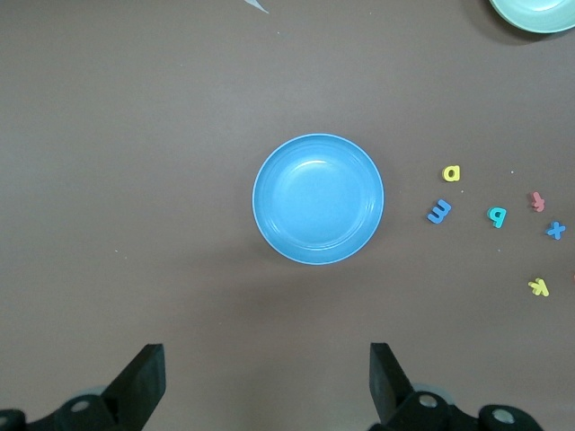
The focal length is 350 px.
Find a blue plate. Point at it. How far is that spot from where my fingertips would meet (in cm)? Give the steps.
Where the fingertips would meet: pixel (268, 351), depth ~ 16.4 cm
Blue plate: pixel (318, 188), depth ~ 53.6 cm
Ahead = object depth - fingertip depth = 53.6 - 16.4 = 37.2 cm
Right of the fingertips ~ 5.4 cm
Down from the fingertips ~ -11.0 cm
Total distance = sqrt(ahead**2 + right**2 + down**2) = sqrt(37.2**2 + 5.4**2 + (-11.0)**2) = 39.2 cm
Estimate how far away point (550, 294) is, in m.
0.584
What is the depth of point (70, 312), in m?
0.559
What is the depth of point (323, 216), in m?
0.543
